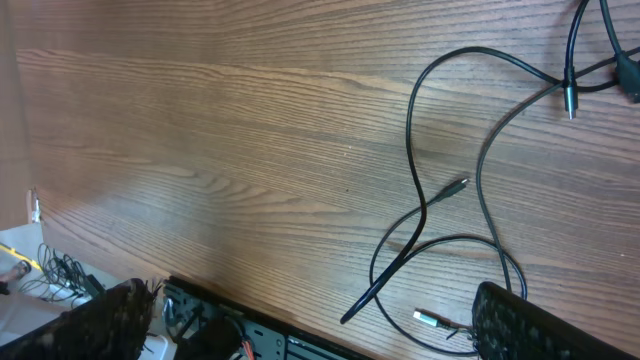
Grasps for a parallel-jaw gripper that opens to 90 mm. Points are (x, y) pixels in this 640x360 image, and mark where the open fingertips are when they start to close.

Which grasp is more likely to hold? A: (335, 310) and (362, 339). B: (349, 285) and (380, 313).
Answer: B

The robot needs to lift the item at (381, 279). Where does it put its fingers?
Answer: [[362, 281], [383, 299]]

